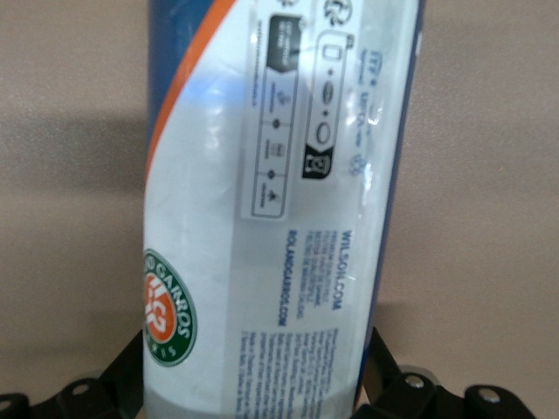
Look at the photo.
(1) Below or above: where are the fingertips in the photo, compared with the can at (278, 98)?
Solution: below
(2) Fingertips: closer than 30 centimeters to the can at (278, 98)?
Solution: yes
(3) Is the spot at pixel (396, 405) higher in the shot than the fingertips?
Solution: no
